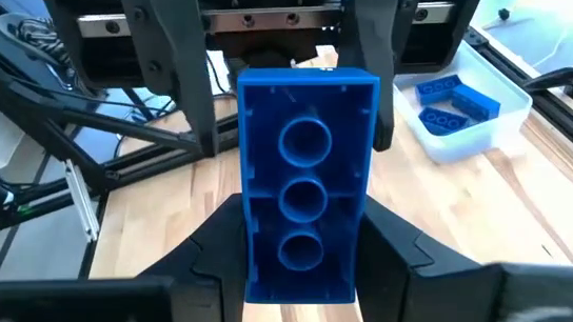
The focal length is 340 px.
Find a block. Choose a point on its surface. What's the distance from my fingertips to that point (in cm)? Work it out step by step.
Where the fingertips would meet: at (294, 207), depth ~ 10.9 cm
Block: at (476, 104), depth ~ 48.2 cm
Ahead = object depth - fingertip depth = 48.2 - 10.9 = 37.3 cm
Right of the fingertips ~ 29.5 cm
Down from the fingertips ~ -8.2 cm
Distance = sqrt(ahead**2 + right**2 + down**2) = sqrt(37.3**2 + 29.5**2 + (-8.2)**2) = 48.3 cm
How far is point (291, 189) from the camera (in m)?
0.093
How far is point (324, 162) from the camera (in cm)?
8.8
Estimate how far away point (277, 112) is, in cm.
8.4
